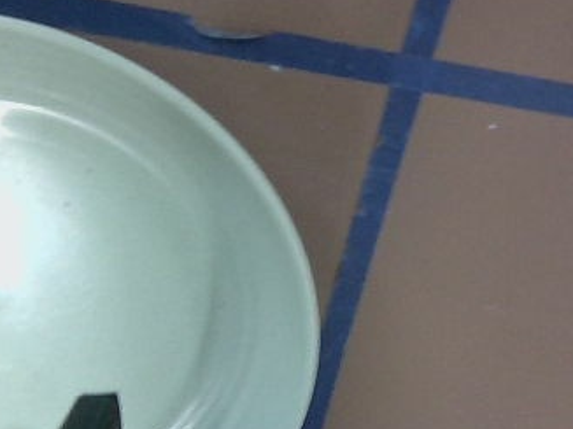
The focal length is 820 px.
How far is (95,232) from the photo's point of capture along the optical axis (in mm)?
234

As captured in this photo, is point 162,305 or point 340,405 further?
point 340,405

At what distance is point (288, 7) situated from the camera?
0.724 ft

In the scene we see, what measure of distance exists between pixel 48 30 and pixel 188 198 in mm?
59

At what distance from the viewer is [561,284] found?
0.870 ft

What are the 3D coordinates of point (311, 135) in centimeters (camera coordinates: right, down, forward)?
(0.7, -2.3, 23.7)

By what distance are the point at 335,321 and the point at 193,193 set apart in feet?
0.222

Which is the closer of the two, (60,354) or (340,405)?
(60,354)

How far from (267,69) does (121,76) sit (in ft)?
0.134

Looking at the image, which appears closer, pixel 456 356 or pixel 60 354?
pixel 60 354

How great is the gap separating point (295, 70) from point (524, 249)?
94 millimetres

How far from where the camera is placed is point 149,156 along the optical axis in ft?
0.743

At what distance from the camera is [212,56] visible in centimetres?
22.5

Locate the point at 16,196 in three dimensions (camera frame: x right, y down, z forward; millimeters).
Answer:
(-75, -5, 230)

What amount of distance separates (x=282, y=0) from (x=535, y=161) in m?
0.090

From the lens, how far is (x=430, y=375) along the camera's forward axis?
27.7 cm

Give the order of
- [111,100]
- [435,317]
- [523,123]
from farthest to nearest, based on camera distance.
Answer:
[435,317] > [523,123] > [111,100]

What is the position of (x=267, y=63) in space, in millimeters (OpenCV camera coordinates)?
(-5, -42, 227)

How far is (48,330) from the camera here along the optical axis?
25.0cm

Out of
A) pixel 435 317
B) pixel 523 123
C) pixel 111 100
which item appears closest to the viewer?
pixel 111 100

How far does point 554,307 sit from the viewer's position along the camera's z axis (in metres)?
0.269

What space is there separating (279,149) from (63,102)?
61mm

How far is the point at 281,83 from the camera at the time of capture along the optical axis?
22.9 cm
